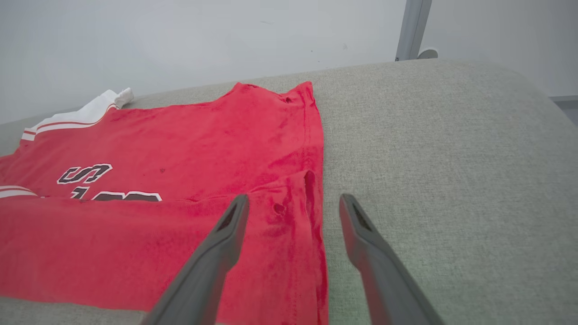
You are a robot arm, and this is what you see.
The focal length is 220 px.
The distance between the camera and the surface at (529, 255) comes out to 136 mm.
Of the surface at (45, 165) and the surface at (417, 208), the one nearer the lens is the surface at (417, 208).
Along the camera's viewing axis, the surface at (384, 22) is 422 mm out.
The camera is separated from the surface at (175, 217) by 180 mm.
The direct distance between the surface at (45, 165) and the surface at (175, 217) works out to 227 mm.
Along the camera's viewing axis, the surface at (380, 194) is 177 mm out.
